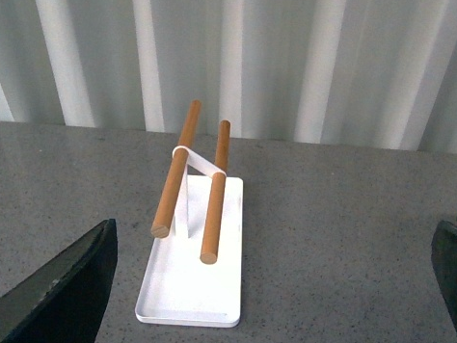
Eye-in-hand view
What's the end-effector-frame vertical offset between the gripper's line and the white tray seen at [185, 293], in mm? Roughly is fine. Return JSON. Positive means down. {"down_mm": 267}
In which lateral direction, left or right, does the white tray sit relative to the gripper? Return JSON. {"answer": "left"}
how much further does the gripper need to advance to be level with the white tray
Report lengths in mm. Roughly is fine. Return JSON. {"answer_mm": 207}
